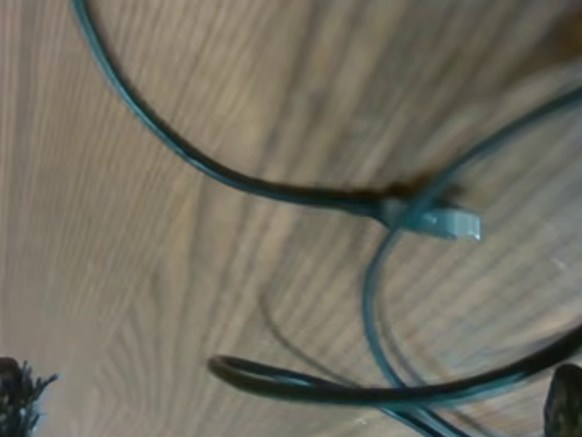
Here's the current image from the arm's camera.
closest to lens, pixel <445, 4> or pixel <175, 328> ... pixel <445, 4>
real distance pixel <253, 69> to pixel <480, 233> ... 0.087m
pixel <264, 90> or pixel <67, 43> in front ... pixel <264, 90>
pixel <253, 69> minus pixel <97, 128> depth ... -0.049m
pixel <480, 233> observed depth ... 0.162m
